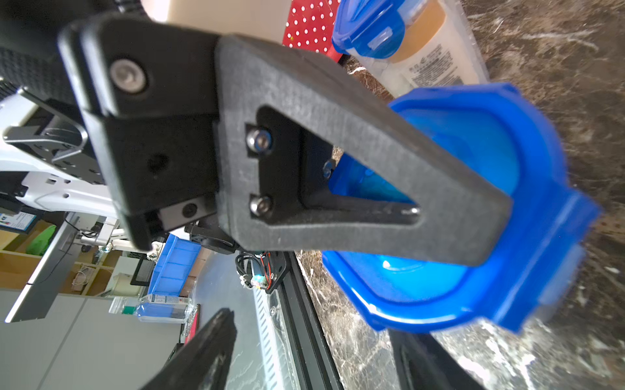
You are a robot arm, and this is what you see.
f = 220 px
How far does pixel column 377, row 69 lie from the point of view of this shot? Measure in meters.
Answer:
Approx. 0.181 meters.
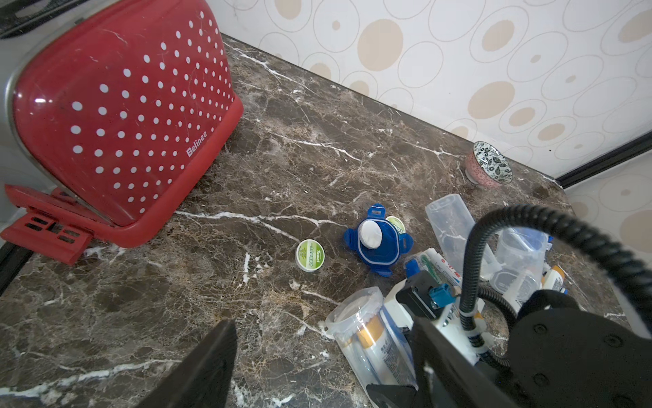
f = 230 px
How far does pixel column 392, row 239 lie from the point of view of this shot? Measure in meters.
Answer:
Approx. 0.405 meters.
